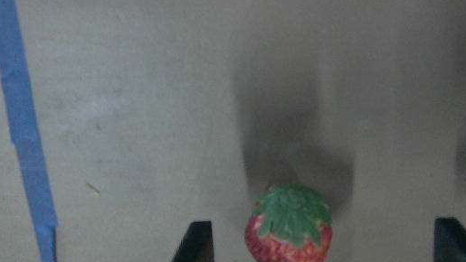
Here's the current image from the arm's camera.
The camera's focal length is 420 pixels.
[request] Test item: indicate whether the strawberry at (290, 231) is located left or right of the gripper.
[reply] Going by the photo, left.
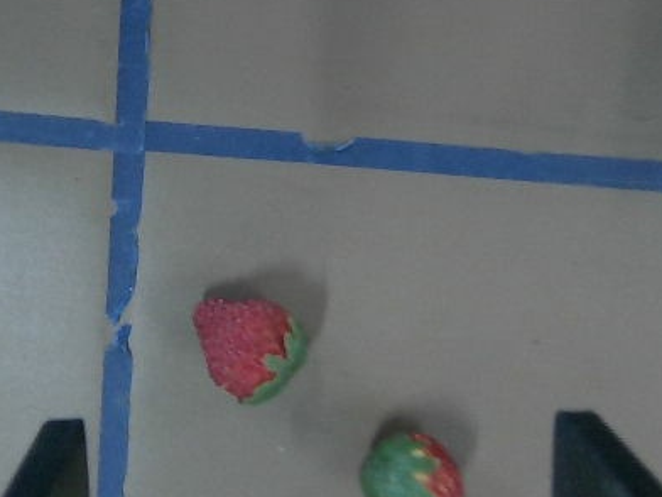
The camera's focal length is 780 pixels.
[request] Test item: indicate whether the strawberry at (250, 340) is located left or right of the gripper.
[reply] Going by the photo, left.
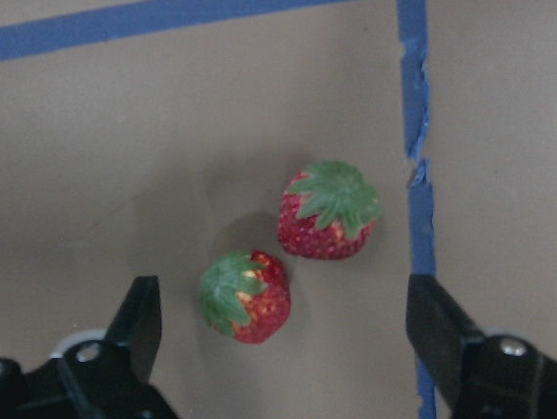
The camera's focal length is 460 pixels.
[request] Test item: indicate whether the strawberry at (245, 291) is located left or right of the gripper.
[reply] Going by the photo, left.
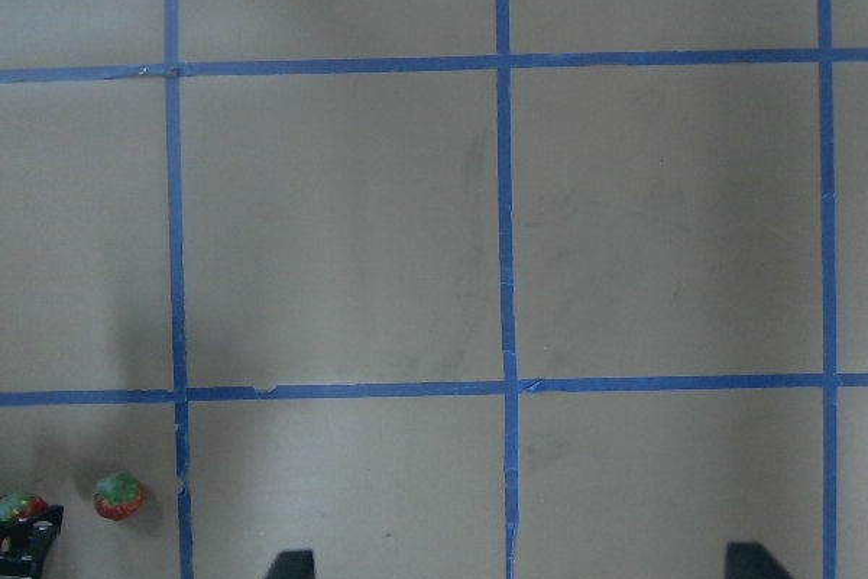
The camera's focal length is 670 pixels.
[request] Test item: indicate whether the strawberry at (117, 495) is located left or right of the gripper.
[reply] Going by the photo, left.
